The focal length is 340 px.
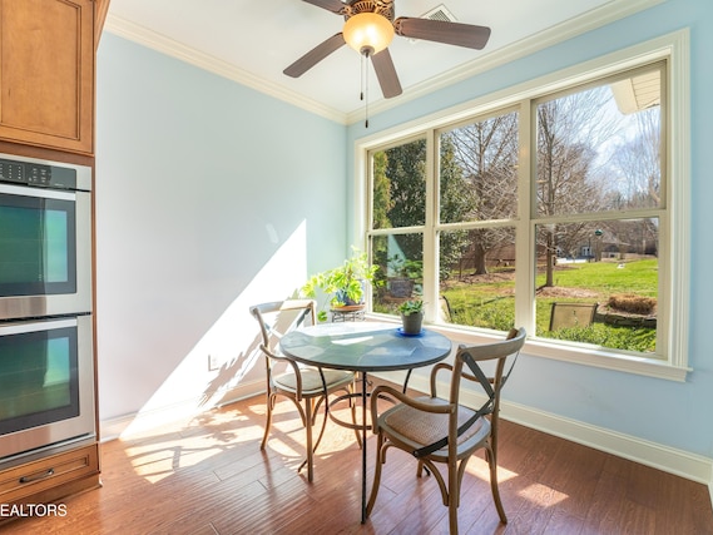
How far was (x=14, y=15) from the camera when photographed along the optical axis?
5.00ft

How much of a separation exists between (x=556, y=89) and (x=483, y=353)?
7.40 feet

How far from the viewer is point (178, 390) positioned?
2605 millimetres

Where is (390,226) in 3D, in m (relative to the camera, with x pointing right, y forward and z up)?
(0.36, 3.64, 0.45)

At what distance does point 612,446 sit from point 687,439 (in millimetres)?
379

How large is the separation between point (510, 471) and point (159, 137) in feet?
10.7

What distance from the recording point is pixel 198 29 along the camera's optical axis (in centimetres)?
238

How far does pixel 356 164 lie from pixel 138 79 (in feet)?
6.90

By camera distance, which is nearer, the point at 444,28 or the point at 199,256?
the point at 444,28

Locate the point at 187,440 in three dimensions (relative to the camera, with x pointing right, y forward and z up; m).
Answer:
(-1.17, 2.31, -1.19)

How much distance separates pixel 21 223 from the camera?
1.56 m

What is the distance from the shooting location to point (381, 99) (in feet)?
11.2

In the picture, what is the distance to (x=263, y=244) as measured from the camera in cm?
312

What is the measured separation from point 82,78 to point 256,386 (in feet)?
8.25

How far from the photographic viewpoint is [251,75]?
9.62 feet

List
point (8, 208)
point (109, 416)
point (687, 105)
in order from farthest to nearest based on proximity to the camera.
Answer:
point (109, 416) → point (687, 105) → point (8, 208)

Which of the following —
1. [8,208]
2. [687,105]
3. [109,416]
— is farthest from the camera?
[109,416]

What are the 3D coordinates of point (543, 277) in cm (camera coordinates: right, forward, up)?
(142, 257, -8)

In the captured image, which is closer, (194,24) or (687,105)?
(687,105)

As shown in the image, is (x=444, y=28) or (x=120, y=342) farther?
(x=120, y=342)

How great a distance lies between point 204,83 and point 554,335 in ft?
11.0

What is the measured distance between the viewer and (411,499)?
1.75 m

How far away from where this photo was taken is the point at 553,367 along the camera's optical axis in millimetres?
2413
